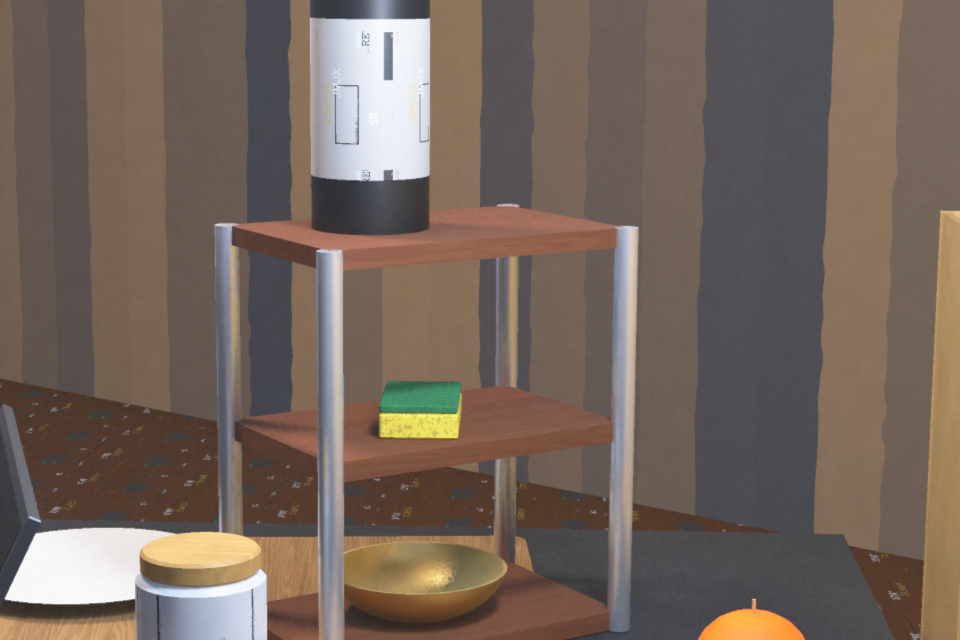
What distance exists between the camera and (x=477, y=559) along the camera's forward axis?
160.9cm

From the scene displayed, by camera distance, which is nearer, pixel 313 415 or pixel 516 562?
pixel 313 415

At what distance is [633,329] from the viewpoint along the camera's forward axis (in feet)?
5.022

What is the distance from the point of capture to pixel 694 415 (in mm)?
4234

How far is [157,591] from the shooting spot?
1281mm

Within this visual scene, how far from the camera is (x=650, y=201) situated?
4229mm

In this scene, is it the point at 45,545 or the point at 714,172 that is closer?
the point at 45,545

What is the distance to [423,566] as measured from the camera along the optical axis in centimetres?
162.3

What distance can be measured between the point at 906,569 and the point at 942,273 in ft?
7.230

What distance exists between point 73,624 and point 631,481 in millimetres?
448

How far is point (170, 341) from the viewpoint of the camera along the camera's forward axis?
516.9 centimetres

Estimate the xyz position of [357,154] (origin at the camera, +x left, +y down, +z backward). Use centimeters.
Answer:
(8.8, -11.9, -146.0)

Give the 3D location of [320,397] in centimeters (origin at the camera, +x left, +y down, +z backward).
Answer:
(11.0, 5.4, -139.9)

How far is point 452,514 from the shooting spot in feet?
13.972

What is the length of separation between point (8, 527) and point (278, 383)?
371.9cm

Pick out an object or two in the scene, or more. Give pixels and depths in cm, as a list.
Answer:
- sponge (420, 410): 148.2 cm
- bowl (420, 576): 161.8 cm

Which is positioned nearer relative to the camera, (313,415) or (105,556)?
(313,415)

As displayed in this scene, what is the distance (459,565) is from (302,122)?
327.1cm
